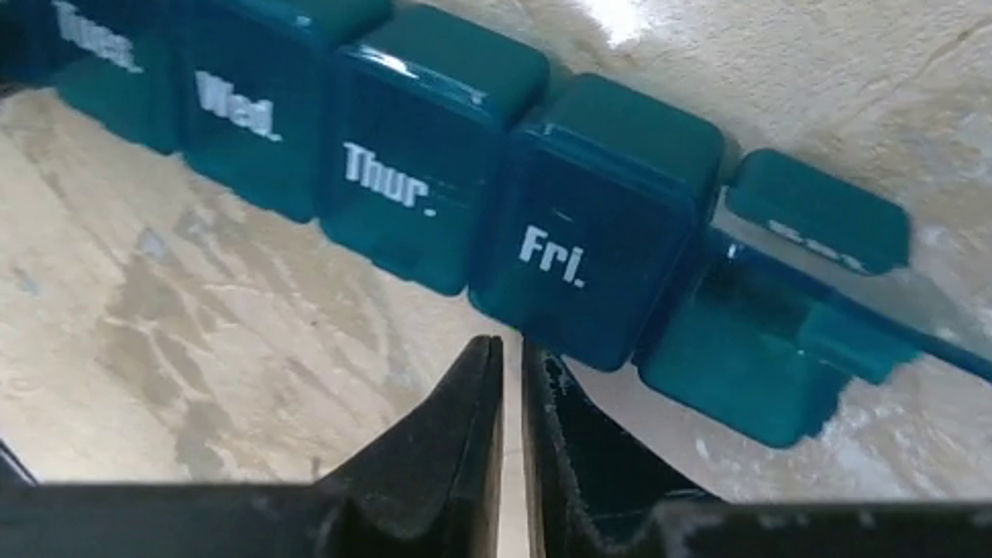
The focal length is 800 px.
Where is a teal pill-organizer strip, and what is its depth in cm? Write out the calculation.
Location: (408, 127)
Opposite edges: (441, 293), (545, 60)
Apparent size = √((545 - 441)² + (293 - 60)²) = 255 px
Real size ≈ 4.0 cm
Distance = focal length · real size / apparent size = 800 · 4.0 / 255 = 12.5 cm
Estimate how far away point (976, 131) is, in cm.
11.3
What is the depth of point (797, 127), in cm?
12.2
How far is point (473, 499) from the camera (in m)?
0.075
